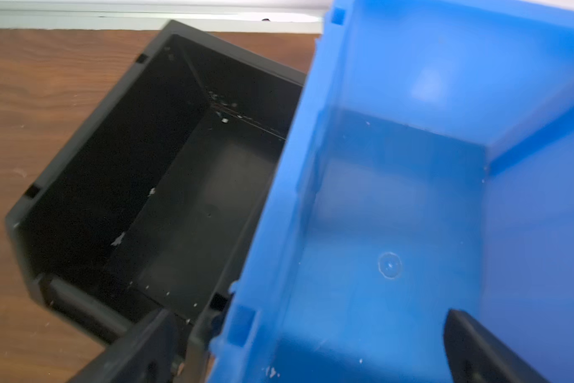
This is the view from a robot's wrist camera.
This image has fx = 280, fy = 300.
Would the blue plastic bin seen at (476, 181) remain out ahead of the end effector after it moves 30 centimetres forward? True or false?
false
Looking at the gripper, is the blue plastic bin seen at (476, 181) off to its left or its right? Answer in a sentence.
Aligning the TCP with the blue plastic bin seen at (476, 181) requires a shift to the right.
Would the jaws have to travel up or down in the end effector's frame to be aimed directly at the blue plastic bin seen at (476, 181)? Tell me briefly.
Move down.
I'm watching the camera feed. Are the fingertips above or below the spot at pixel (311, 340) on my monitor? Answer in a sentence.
The fingertips appear above the spot at pixel (311, 340) in the image.
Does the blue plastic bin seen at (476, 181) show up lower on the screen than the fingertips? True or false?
False.
